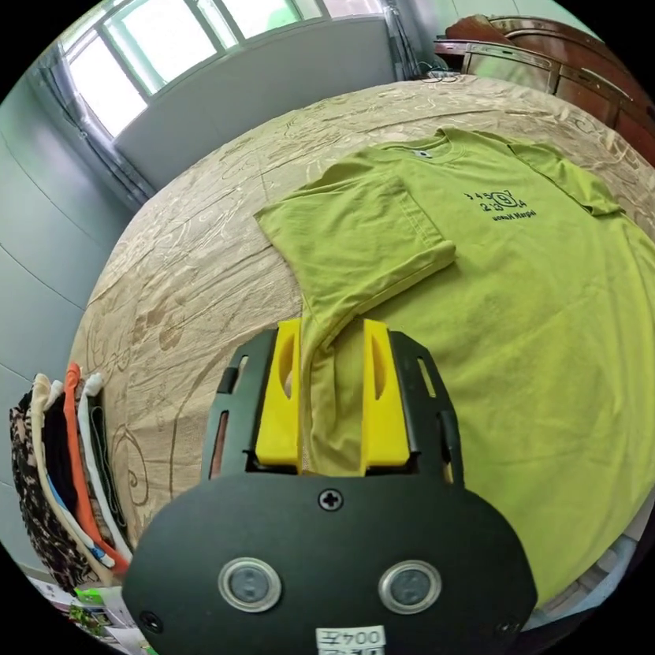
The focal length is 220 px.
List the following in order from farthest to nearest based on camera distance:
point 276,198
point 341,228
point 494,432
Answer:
point 276,198 > point 341,228 > point 494,432

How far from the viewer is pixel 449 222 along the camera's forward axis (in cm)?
25.7

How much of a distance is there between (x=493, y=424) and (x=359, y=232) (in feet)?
0.919

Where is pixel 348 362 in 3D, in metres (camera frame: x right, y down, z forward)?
(0.020, 0.033, 0.209)

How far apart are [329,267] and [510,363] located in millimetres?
231

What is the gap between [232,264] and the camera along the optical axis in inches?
14.58

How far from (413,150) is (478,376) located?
48.7 cm

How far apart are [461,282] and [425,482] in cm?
22.9

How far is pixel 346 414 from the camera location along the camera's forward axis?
0.189 meters

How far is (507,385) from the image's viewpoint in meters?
0.157

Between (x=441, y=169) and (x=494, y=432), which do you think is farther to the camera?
(x=441, y=169)

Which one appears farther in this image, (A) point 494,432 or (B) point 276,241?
(B) point 276,241

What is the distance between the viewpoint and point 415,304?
226mm

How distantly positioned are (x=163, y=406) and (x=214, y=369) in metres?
0.124

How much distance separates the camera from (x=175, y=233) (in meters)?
0.553

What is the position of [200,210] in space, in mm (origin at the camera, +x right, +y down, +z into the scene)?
(-390, -359, 565)

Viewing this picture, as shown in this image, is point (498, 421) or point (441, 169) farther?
point (441, 169)

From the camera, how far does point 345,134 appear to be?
0.523 metres

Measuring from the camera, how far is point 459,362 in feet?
0.609

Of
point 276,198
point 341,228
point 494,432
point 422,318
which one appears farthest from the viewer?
point 276,198

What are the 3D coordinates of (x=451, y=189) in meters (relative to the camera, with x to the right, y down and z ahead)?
(0.194, -0.217, 0.279)

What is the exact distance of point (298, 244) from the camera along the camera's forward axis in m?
0.303

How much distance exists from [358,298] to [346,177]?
0.308 metres
